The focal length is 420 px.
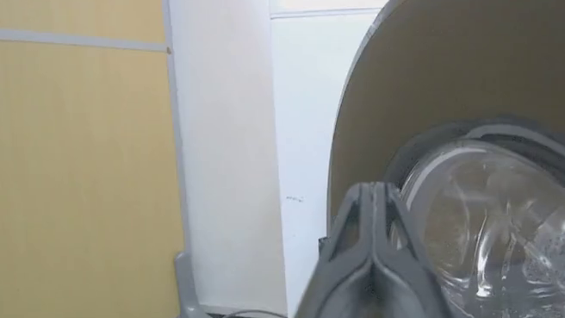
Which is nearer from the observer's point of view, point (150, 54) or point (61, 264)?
point (61, 264)

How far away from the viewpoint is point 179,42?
1129 mm

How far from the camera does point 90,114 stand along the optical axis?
0.960 meters

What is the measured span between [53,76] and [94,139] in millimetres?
144

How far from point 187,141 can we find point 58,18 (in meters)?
0.396

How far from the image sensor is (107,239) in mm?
995

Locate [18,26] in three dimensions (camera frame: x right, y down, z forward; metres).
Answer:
(-0.447, -0.228, 0.829)

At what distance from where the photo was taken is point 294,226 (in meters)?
0.481

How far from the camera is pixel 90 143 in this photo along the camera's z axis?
3.152 ft

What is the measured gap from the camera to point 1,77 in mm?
809

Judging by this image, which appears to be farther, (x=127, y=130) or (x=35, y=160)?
(x=127, y=130)

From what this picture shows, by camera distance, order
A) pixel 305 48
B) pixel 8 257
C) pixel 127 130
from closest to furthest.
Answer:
pixel 305 48
pixel 8 257
pixel 127 130

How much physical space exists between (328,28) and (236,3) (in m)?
0.671

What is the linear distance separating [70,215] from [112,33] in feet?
1.284

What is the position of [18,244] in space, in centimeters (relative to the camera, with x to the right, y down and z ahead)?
(-45.7, 15.2, 84.0)

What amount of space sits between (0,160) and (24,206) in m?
0.091

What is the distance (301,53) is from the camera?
451 mm

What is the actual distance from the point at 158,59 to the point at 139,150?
0.747 ft

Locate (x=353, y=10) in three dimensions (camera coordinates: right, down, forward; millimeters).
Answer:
(72, -154, 434)

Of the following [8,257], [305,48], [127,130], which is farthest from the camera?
[127,130]

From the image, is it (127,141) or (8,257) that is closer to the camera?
(8,257)

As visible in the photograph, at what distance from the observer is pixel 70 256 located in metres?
0.923

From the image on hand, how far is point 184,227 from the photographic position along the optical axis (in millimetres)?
1199
